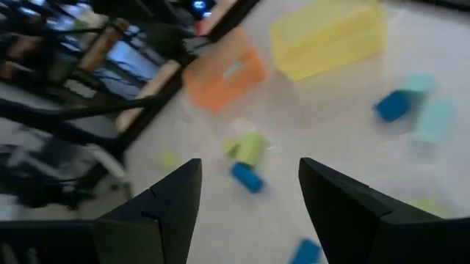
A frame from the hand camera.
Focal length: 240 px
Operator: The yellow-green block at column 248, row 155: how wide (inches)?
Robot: 1.9 in.
